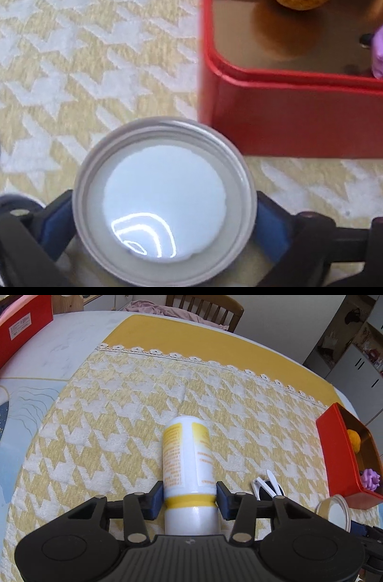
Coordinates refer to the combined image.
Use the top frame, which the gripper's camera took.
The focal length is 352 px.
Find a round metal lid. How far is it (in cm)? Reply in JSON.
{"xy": [164, 204], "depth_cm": 11.9}
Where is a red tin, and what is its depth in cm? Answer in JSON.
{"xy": [340, 114], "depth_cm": 14.3}
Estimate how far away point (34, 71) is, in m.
0.216
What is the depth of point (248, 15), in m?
0.234
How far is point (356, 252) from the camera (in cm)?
8.1
